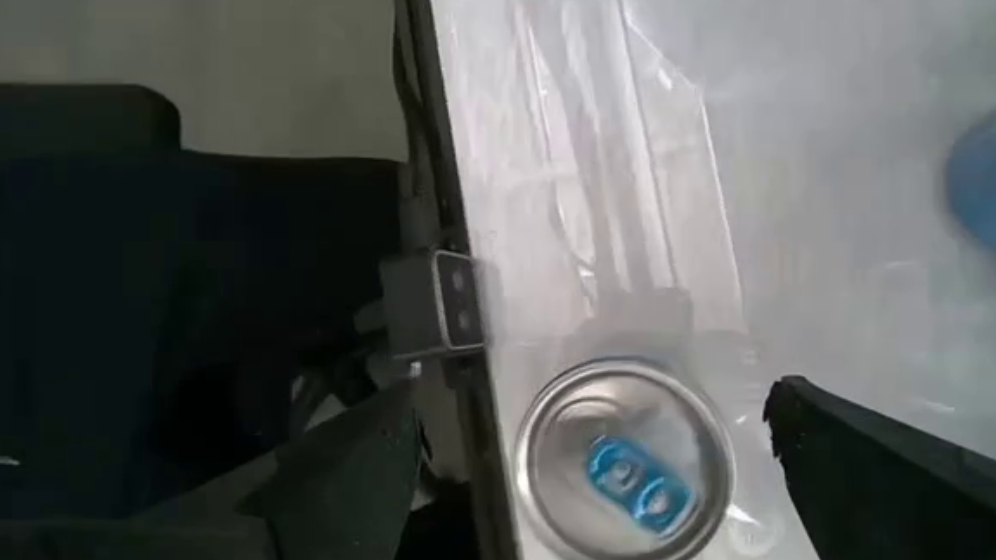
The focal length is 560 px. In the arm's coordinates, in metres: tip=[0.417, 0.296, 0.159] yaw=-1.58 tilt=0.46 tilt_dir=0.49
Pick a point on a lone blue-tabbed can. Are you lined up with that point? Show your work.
Lone blue-tabbed can: at (624, 467)
Spot straight below the gripper: (646, 356)
Offset right in the picture ≈ -0.010 m
Offset up in the picture ≈ -0.047 m
Picture right, in the arm's axes = (cos(yaw), sin(yaw)) = (cos(-1.58), sin(-1.58)) = (-0.009, -1.000)
Picture up, in the arm's axes = (-sin(yaw), cos(yaw)) = (1.000, -0.009)
Move = offset right · picture right + offset up · picture up = -0.010 · (-0.009, -1.000) + (-0.047) · (1.000, -0.009) = (-0.047, 0.010) m
New position = tip + move = (0.417, 0.296) + (-0.047, 0.010) = (0.370, 0.306) m
Distance to move = √((-0.047)² + 0.010²) = 0.048 m
Lined up (within 0.02 m)? 0.048 ≥ 0.02, so no
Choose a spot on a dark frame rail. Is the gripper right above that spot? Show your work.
Dark frame rail: at (435, 148)
Spot straight below the gripper: (646, 356)
Offset right in the picture ≈ -0.106 m
Offset up in the picture ≈ 0.104 m
Picture right, in the arm's axes = (cos(yaw), sin(yaw)) = (cos(-1.58), sin(-1.58)) = (-0.009, -1.000)
Picture up, in the arm's axes = (-sin(yaw), cos(yaw)) = (1.000, -0.009)
Move = offset right · picture right + offset up · picture up = -0.106 · (-0.009, -1.000) + 0.104 · (1.000, -0.009) = (0.105, 0.105) m
New position = tip + move = (0.417, 0.296) + (0.105, 0.105) = (0.522, 0.401) m
Distance to move = √(0.105² + 0.105²) = 0.148 m
Lined up (within 0.02 m)? 0.148 ≥ 0.02, so no
